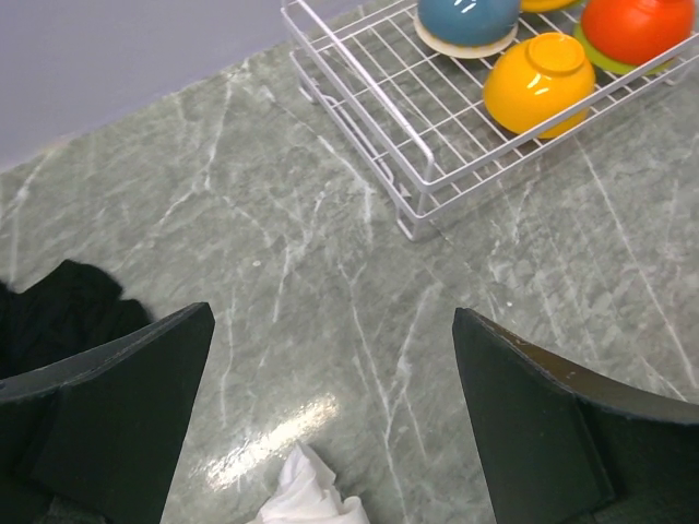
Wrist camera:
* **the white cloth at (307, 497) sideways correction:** 2.4 cm to the left
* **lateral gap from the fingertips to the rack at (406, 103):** 7.2 cm to the right
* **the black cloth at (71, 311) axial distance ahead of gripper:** 13.5 cm
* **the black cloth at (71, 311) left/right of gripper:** Left
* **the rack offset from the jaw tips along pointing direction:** 40.4 cm
